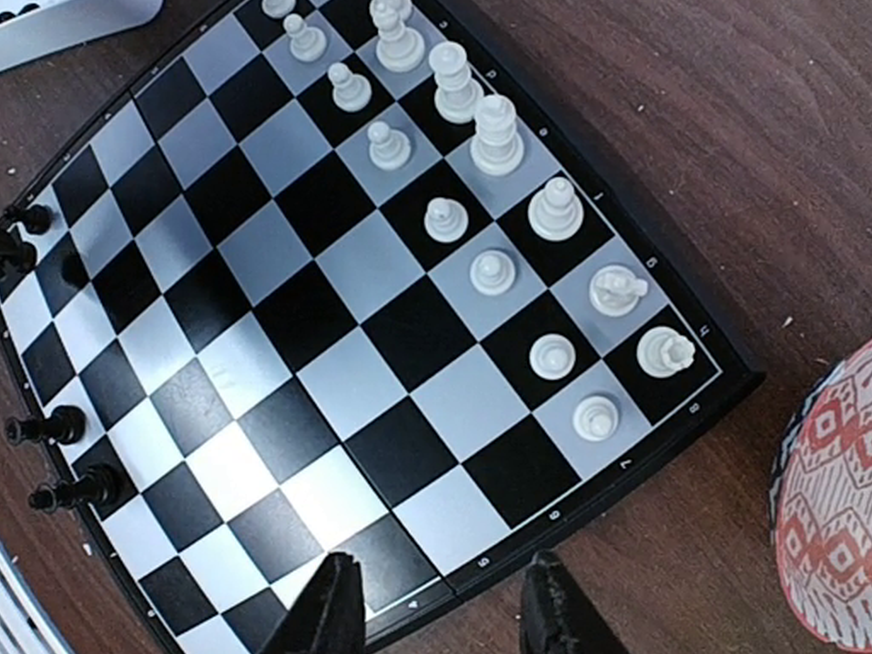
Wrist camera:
What's the z-distance of the pawn near column 307, row 38 from the camera, in inches? Tell me briefly. -> It's 9 in away.
Moving forward 6.9 in along where it's aimed, does the hand stay short of the board near column 292, row 370? Reply YES or NO. -> NO
What planar nudge makes the fingers point straight at the pawn near column 307, row 38, in inches? Tell me briefly. -> You'd go 2 in to the left and 3 in up.
By how much, and which way, is the board near column 292, row 370 off to the side of the gripper, in inches? Tell me briefly. -> 2 in to the left, more or less.
